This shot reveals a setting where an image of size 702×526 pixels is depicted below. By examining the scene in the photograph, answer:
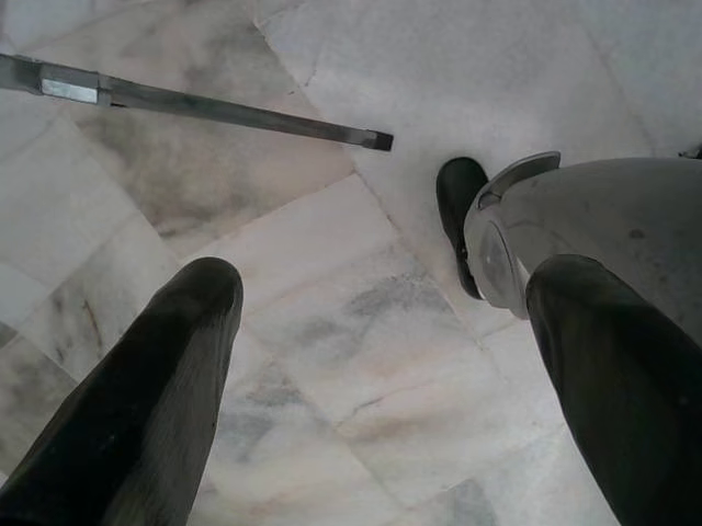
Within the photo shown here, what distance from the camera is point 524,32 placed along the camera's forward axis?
507mm

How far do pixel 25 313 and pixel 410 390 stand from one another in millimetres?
614

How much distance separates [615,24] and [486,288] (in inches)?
15.84

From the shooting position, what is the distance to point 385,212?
0.579m

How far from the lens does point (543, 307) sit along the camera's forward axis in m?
0.094

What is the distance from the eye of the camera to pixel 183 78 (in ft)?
1.851

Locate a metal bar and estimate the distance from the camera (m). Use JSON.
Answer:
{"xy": [210, 104], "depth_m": 0.370}

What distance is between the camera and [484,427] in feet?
2.102

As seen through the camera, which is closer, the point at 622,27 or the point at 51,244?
the point at 622,27

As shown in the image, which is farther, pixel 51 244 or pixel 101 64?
pixel 51 244

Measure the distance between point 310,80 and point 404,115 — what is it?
0.124 m

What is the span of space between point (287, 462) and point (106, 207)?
1.555 feet

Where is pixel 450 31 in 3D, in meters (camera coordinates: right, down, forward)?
(0.112, -0.279, 0.516)

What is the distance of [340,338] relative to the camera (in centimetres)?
63.4

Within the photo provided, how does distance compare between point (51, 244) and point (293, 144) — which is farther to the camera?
point (51, 244)

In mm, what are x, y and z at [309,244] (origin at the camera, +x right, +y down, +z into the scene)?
(-61, -31, 603)

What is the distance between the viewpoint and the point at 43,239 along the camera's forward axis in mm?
650

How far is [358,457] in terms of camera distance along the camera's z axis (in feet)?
2.234
